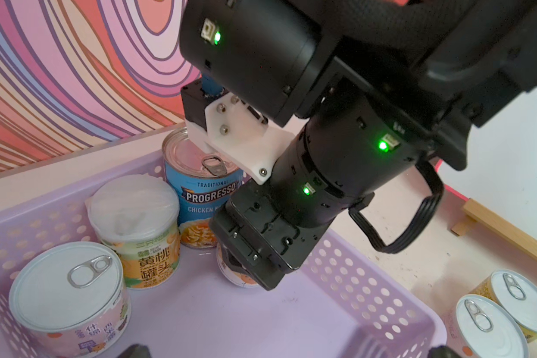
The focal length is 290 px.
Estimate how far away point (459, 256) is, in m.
0.445
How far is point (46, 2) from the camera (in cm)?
33.3
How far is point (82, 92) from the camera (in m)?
0.406
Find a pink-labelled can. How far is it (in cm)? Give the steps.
Position in the image: (69, 302)
Endpoints: (38, 255), (114, 342)
Apparent size = sqrt((114 - 38)^2 + (342 - 255)^2) = 116 px
Real size: about 9.3 cm
Depth = focal length * real size / apparent size = 290 * 9.3 / 116 = 23.2 cm
